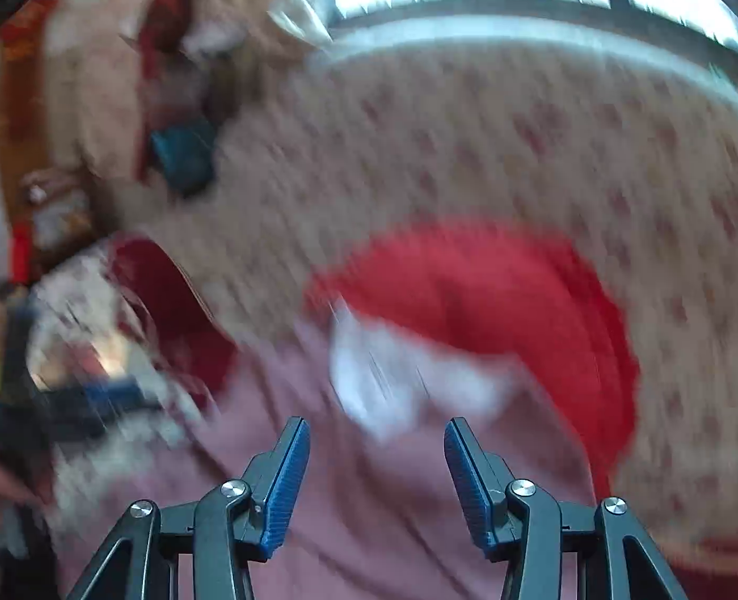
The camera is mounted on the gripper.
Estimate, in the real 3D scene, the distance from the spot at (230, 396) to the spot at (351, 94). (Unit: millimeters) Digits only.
494
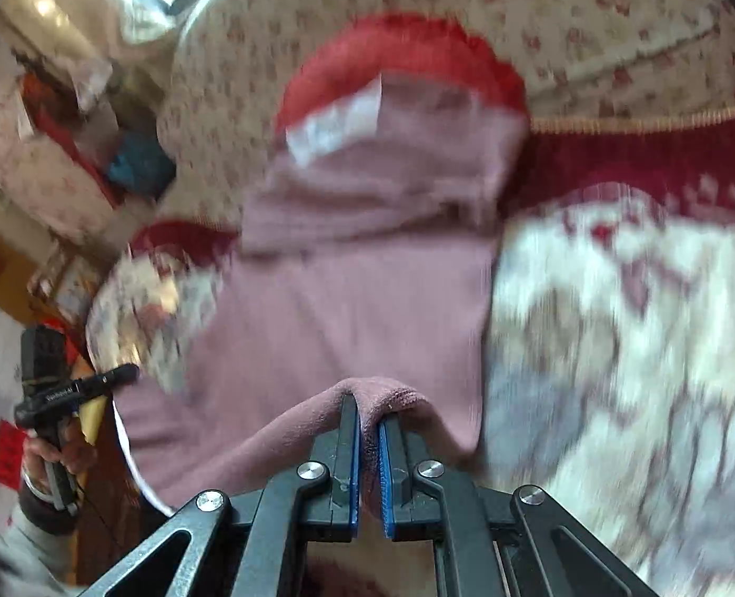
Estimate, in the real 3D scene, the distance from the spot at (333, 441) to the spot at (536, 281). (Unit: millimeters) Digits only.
176
